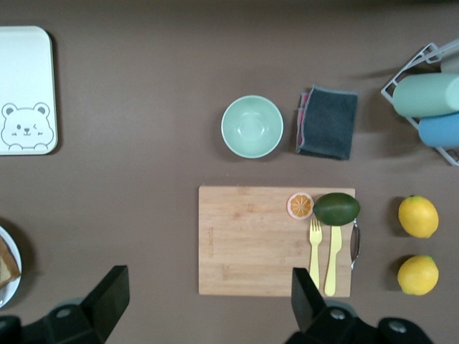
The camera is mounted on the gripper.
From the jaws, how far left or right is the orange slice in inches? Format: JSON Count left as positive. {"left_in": -6.2}
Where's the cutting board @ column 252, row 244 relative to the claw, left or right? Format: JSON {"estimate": "right"}
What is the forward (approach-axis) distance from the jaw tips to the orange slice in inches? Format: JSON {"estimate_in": 16.2}
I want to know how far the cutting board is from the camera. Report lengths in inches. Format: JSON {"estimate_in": 23.3}
